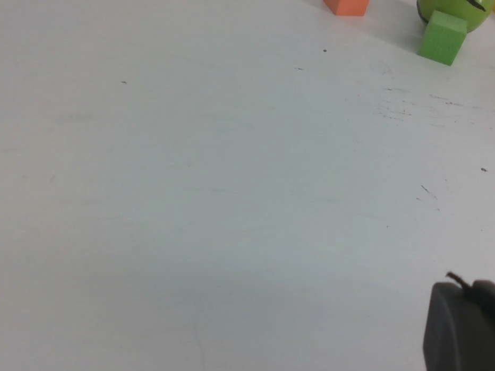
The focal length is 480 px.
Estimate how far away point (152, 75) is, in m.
0.36
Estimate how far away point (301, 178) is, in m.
0.31
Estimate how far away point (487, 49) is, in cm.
52.1
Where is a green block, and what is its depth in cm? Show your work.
Location: (447, 27)
Edges: (425, 32), (461, 44)
Size in pixels = sqrt((461 - 425)^2 + (44 - 32)^2) = 38 px
Real size: about 3.5 cm
Distance = focal length * real size / size in pixels = 480 * 3.5 / 38 = 44.2 cm
